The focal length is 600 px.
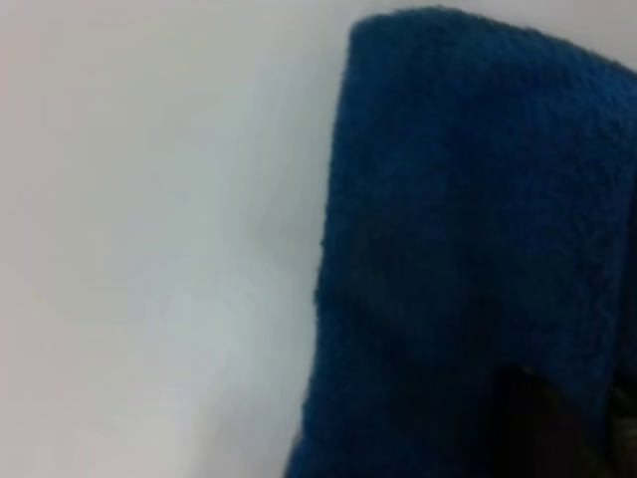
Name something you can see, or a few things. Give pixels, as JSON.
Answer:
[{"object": "rag", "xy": [467, 230]}]

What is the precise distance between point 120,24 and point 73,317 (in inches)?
2.43

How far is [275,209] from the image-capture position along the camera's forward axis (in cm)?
12.9

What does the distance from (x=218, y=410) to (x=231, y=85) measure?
0.069 metres

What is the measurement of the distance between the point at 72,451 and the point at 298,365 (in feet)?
0.165

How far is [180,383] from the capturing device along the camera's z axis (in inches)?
5.08

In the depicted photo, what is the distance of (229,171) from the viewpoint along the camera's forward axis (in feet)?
0.421

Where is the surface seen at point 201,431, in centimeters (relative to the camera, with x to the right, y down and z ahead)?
(-2.4, 4.0, 12.9)

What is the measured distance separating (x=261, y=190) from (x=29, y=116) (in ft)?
0.163

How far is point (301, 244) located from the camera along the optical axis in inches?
5.10

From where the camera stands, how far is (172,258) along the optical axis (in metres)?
0.128

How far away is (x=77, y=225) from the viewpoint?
0.127 meters

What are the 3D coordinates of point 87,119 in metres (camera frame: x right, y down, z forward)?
(-0.047, -0.026, 0.126)

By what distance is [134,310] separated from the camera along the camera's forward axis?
0.420 feet

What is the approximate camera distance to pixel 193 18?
0.127 m
